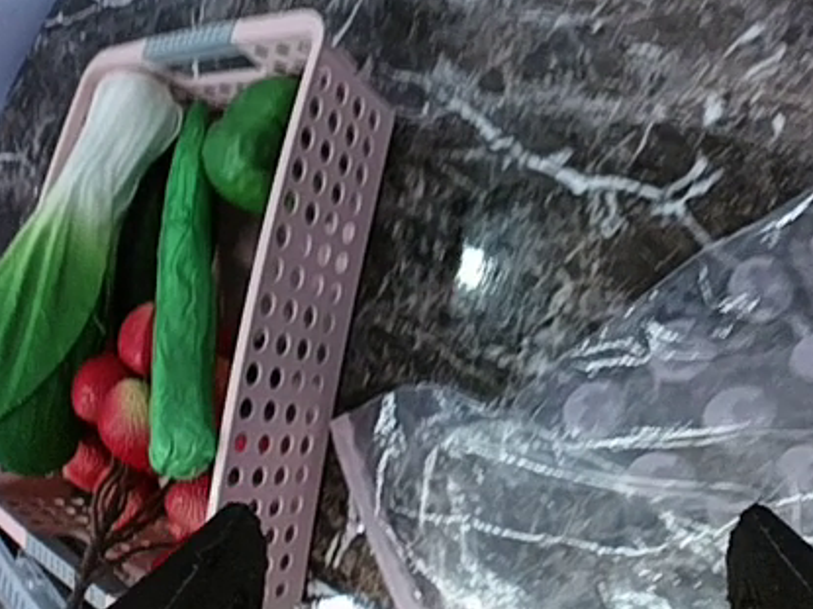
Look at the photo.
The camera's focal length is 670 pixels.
1. Before grasping the basket at column 310, row 245, should you move the gripper right?
No.
2. How far does the hand have to reach forward to get level with the basket at column 310, row 245?
The basket at column 310, row 245: 19.2 centimetres.
